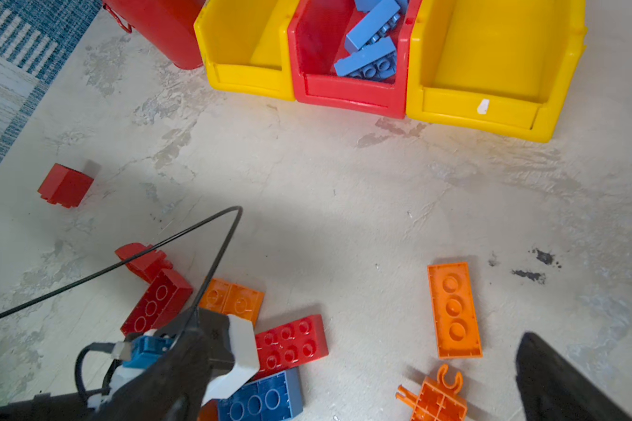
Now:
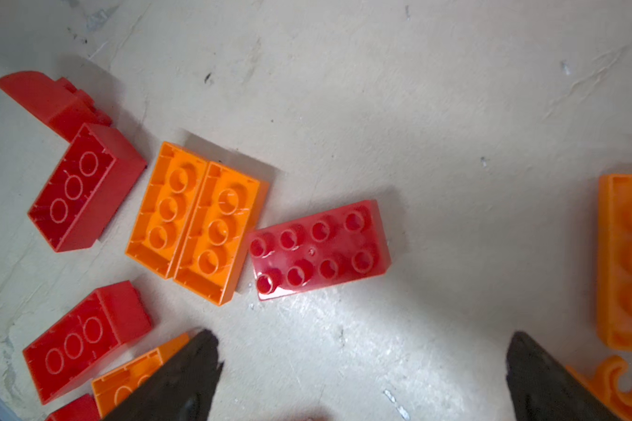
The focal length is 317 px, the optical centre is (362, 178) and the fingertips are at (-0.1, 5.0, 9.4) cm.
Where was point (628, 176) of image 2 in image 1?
[439, 265]
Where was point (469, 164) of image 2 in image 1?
[370, 268]
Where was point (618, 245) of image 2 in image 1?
[440, 301]
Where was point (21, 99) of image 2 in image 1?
[130, 259]
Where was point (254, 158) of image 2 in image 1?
[256, 278]
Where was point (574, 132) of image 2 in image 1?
[417, 245]
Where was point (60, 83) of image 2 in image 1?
[149, 247]
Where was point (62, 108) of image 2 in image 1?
[151, 261]
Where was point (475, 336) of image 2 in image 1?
[381, 369]
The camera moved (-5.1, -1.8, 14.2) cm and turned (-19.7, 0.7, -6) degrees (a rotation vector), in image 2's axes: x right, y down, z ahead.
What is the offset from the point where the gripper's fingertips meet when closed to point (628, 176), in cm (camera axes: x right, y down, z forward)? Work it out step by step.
Match in image 1: (439, 265)
Lens distortion: small
Corrected for the turn = (439, 265) rotated by (19.7, -0.7, 6) degrees = (429, 161)
Parallax in x = 429 - 628 = -199 px
Pixels from centre = 429 - 362 = 67 px
Depth = (focal length × move right - pixels from centre × move ahead) / parallax = (317 × (-5.1) - 67 × 14.2) / (-199) = (-1616.7 - 951.4) / (-199) = -2568.1 / (-199) = 12.9 cm
Right of the camera = (x - centre x) × depth / focal length = (628 - 362) × 12.9 / 317 = 10.8 cm
Down from the camera = (y - centre y) × depth / focal length = (176 - 178) × 12.9 / 317 = -0.1 cm
From the fingertips = (right, down, depth) - fingertips = (10.8, -0.1, 12.9) - (-0.1, 5.0, 9.4) = (10.9, -5.1, 3.5) cm
Is that point where the fingertips would close? no
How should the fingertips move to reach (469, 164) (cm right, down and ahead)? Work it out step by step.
Match in image 1: (370, 268)
Lens distortion: small
Corrected for the turn = (370, 268) rotated by (19.7, -0.7, 6) degrees = (362, 157)
Parallax in x = 362 - 469 = -107 px
Pixels from centre = 362 - 362 = 0 px
Depth = (focal length × move right - pixels from centre × move ahead) / parallax = (317 × (-5.1) - 0 × 14.2) / (-107) = (-1616.7 - 0) / (-107) = -1616.7 / (-107) = 15.1 cm
Right of the camera = (x - centre x) × depth / focal length = (469 - 362) × 15.1 / 317 = 5.1 cm
Down from the camera = (y - centre y) × depth / focal length = (164 - 178) × 15.1 / 317 = -0.7 cm
From the fingertips = (right, down, depth) - fingertips = (5.1, -0.7, 15.1) - (-0.1, 5.0, 9.4) = (5.2, -5.7, 5.7) cm
Is that point where the fingertips would close? no
